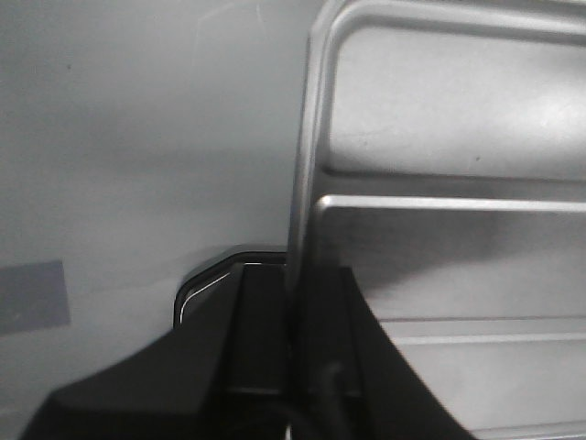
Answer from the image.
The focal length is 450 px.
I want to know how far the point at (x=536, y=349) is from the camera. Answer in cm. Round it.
Roughly 16 centimeters from the viewpoint.
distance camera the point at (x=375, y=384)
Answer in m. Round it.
I'd say 0.07 meters.
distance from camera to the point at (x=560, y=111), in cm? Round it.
Maybe 14 centimeters.
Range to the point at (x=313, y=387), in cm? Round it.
Approximately 7 centimeters.
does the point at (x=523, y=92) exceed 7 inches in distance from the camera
no
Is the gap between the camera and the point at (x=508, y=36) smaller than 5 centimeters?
no
